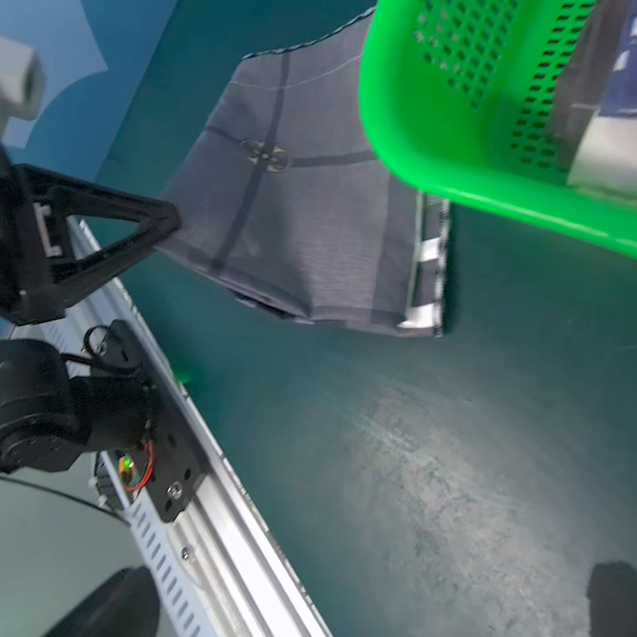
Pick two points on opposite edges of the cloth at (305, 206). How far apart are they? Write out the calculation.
Real size ≈ 22.0 cm
Edges: (300, 321), (313, 41)
Size in the image = √((313 − 300)² + (321 − 41)²) = 280 px
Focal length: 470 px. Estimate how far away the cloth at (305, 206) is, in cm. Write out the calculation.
Distance = focal length × real size ÷ size in the image = 470 × 22.0 ÷ 280 = 36.9 cm
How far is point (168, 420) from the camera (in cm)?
43.0
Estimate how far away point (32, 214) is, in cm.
22.9
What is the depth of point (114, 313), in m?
0.509
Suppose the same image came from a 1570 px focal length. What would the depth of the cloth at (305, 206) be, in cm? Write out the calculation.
Distance = focal length × real size ÷ size in the image = 1570 × 22.0 ÷ 280 = 123.4 cm
